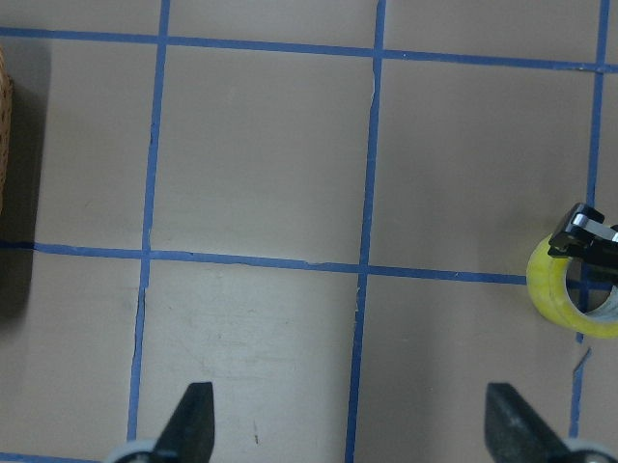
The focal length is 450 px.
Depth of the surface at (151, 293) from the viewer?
about 19.0 inches

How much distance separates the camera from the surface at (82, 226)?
about 19.1 inches

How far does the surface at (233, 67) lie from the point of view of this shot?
about 19.1 inches

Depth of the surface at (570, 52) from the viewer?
about 18.9 inches

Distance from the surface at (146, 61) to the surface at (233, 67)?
about 3.7 inches

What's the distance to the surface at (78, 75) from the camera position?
about 19.1 inches

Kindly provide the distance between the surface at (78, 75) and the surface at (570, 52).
about 21.0 inches

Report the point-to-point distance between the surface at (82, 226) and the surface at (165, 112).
about 6.0 inches

